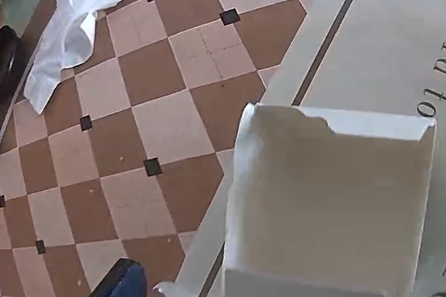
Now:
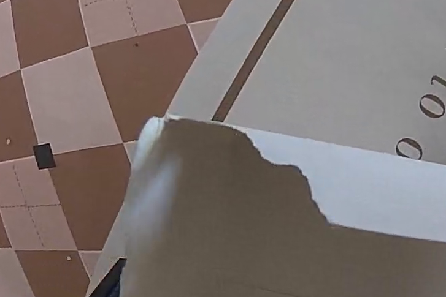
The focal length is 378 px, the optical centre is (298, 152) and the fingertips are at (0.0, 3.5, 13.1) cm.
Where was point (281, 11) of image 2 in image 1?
[320, 57]
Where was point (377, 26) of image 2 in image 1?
[384, 61]
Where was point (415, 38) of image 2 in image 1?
[409, 67]
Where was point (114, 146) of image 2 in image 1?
[209, 155]
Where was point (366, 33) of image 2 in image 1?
[377, 66]
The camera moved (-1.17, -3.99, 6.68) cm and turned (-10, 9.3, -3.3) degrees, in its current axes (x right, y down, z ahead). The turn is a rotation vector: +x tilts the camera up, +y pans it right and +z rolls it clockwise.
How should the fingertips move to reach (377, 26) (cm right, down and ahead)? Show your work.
Same point in image 1: (384, 61)
Lens distortion: small
Without the rotation = (384, 61) rotated by (10, -9.3, 3.3) degrees = (331, -6)
Parallax in x = 331 - 377 = -46 px
Pixels from centre = 331 - 298 = 33 px
Depth = (focal length * move right - pixels from centre * move ahead) / parallax = (378 * (-1.17) - 33 * 6.68) / (-46) = (-442.26 - 220.44) / (-46) = -662.7 / (-46) = 14.4 cm
Right of the camera ≈ 3.2 cm
Down from the camera ≈ -5.1 cm
From the fingertips = (right, down, depth) - fingertips = (3.2, -5.1, 14.4) - (0.0, 3.5, 13.1) = (3.2, -8.6, 1.3) cm
Would the fingertips close on that exact spot? no
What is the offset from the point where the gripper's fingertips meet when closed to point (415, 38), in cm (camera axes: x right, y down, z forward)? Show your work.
Same point in image 1: (409, 67)
Lens distortion: significant, but it mostly cancels in the depth
Without the rotation = (409, 67) rotated by (10, -9.3, 3.3) degrees = (356, 4)
Parallax in x = 356 - 415 = -59 px
Pixels from centre = 356 - 298 = 58 px
Depth = (focal length * move right - pixels from centre * move ahead) / parallax = (378 * (-1.17) - 58 * 6.68) / (-59) = (-442.26 - 387.44) / (-59) = -829.7 / (-59) = 14.1 cm
Right of the camera ≈ 4.6 cm
Down from the camera ≈ -4.6 cm
From the fingertips = (right, down, depth) - fingertips = (4.6, -4.6, 14.1) - (0.0, 3.5, 13.1) = (4.6, -8.1, 1.0) cm
Would the fingertips close on that exact spot? no
